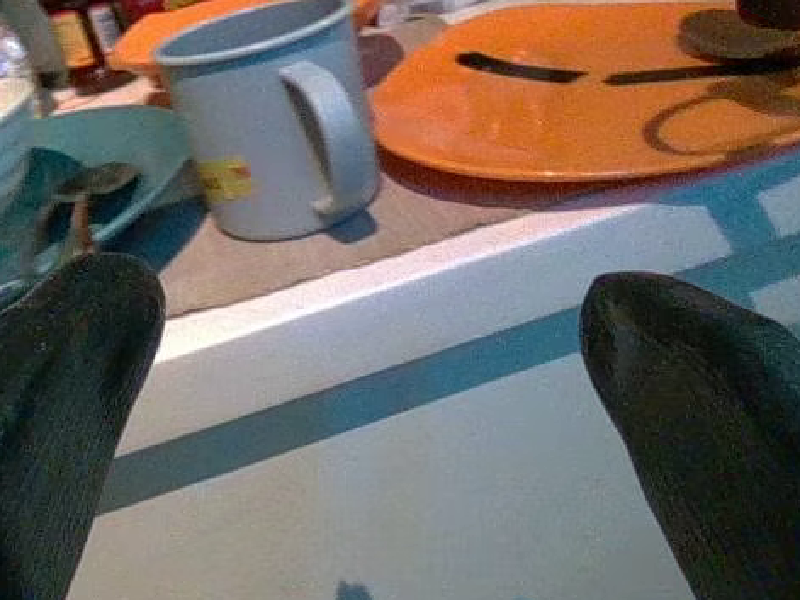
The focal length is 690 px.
For the mug at (269, 118), the width is 2.8 inches.
The depth at the mug at (269, 118) is 9.7 inches.
